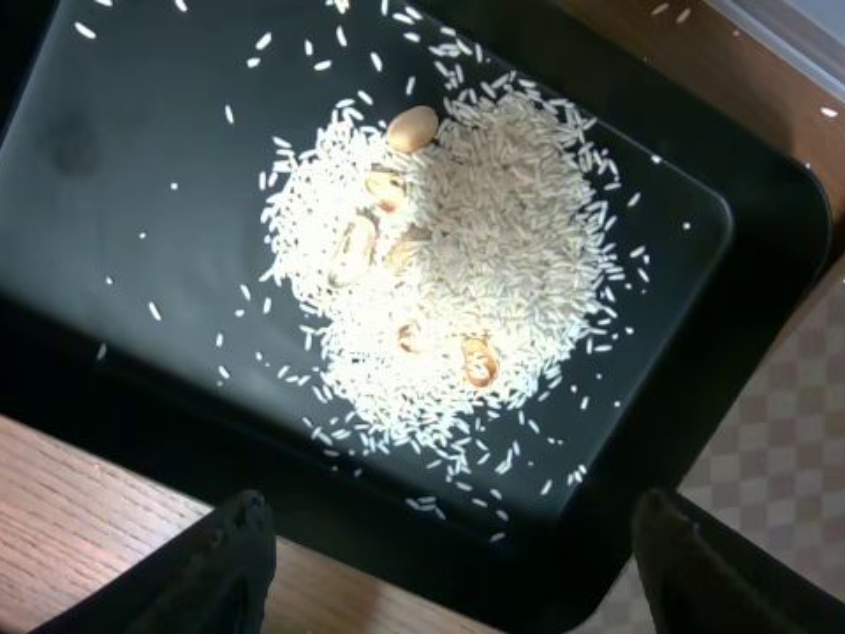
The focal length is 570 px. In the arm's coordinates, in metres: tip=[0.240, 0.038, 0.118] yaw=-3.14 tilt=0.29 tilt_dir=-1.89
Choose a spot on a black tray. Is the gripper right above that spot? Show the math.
Black tray: at (115, 134)
Going straight down, the gripper lands at: (416, 347)
Gap right in the image ≈ -0.104 m
Gap up in the image ≈ 0.075 m
Image right, in the arm's axes = (cos(yaw), sin(yaw)) = (cos(-3.14), sin(-3.14)) = (-1.000, -0.002)
Image up, in the arm's axes = (-sin(yaw), cos(yaw)) = (0.002, -1.000)
Move = gap right * image right + gap up * image up = -0.104 * (-1.000, -0.002) + 0.075 * (0.002, -1.000) = (0.104, -0.075) m
Target = tip + move = (0.240, 0.038) + (0.104, -0.075) = (0.344, -0.037) m
Distance to move = sqrt(0.104^2 + (-0.075)^2) = 0.128 m
Lined up (within 0.02 m)? 0.128 >= 0.02, so no
